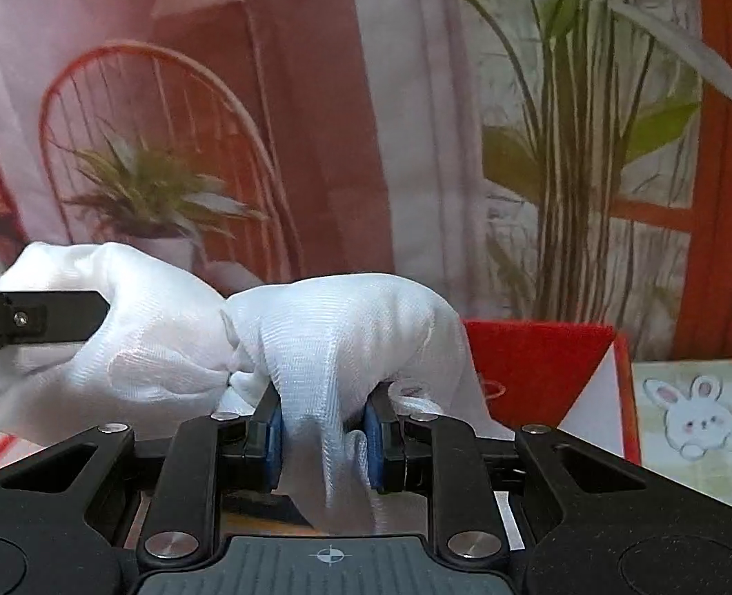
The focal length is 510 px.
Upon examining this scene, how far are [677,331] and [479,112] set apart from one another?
10.94 inches

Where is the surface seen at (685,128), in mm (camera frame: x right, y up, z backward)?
(257, 129, -338)

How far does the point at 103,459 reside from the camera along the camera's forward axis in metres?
0.073

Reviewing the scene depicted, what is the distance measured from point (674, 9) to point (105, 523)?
0.429 m

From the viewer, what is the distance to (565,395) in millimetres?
267

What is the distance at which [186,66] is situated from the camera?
48.4 cm

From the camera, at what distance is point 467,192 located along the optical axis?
44.8 centimetres

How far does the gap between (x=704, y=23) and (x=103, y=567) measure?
0.440 meters

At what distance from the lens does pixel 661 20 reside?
0.978ft

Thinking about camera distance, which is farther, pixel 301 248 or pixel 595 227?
pixel 301 248

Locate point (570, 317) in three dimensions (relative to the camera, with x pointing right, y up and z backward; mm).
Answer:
(197, -21, -469)

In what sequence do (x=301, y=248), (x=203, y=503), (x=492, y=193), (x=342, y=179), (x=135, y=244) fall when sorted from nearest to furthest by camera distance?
(x=203, y=503)
(x=492, y=193)
(x=342, y=179)
(x=301, y=248)
(x=135, y=244)

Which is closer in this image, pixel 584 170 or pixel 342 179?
pixel 584 170

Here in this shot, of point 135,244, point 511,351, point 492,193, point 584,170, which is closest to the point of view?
point 511,351

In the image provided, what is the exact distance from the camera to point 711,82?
30.9 cm

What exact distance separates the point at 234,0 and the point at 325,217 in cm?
24.0

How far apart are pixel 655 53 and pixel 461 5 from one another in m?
0.156

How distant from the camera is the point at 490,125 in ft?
1.320

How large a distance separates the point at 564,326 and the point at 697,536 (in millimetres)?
208

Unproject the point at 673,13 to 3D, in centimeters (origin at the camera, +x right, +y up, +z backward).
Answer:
(23.5, 20.5, -29.1)

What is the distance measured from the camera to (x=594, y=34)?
1.066 feet

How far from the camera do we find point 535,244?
44.5 cm

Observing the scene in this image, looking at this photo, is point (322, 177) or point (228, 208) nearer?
point (322, 177)
